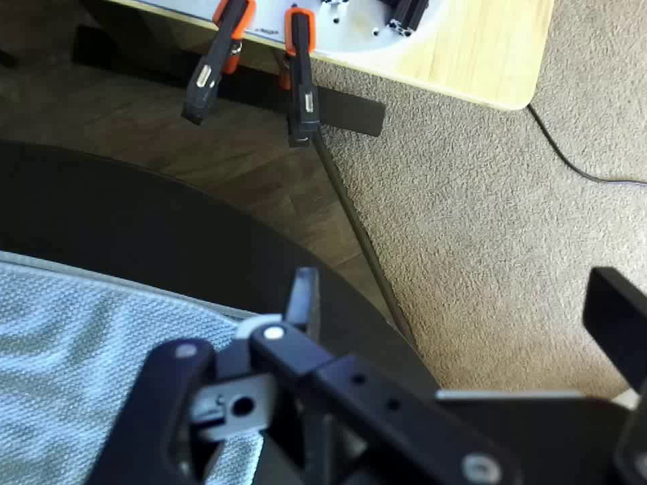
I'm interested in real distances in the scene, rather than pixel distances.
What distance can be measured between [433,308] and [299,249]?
2.712 feet

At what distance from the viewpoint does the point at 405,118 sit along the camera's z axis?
1.187 meters

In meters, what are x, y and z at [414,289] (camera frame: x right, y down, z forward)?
(0.229, 0.120, 1.229)

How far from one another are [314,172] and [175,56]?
1.338 feet

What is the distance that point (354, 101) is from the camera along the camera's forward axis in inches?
46.66

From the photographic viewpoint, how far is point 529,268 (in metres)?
1.253

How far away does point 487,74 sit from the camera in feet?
1.602

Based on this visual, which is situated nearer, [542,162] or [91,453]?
[91,453]

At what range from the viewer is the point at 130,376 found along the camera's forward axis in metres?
0.466

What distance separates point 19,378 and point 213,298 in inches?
6.90

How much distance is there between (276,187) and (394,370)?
822 mm

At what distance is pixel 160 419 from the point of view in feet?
0.297

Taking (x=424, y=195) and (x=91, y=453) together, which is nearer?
(x=91, y=453)

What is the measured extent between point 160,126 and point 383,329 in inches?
36.10

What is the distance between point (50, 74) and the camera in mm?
1172

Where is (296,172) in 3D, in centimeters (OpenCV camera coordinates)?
(-6.5, -17.6, 125.6)

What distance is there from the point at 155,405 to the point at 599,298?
127 mm

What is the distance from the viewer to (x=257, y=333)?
0.117m

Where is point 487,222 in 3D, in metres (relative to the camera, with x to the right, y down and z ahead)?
(0.419, -0.051, 1.231)

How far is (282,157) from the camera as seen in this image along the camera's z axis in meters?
1.249
